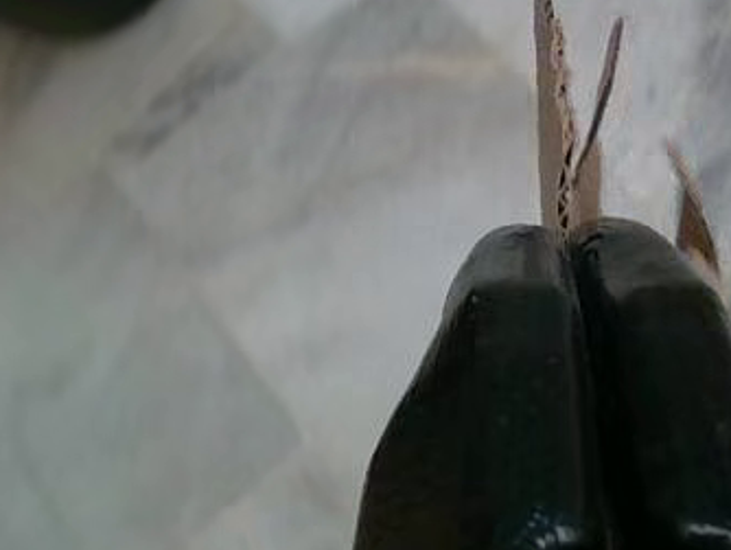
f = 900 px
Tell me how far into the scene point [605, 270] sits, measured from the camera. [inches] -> 3 inches.
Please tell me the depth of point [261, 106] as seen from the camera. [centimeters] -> 78 centimeters.
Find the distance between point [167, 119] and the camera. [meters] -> 0.83 meters.
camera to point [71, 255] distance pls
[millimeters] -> 870 millimeters.
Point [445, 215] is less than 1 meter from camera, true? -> Yes.
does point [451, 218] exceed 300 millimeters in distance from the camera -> Yes.
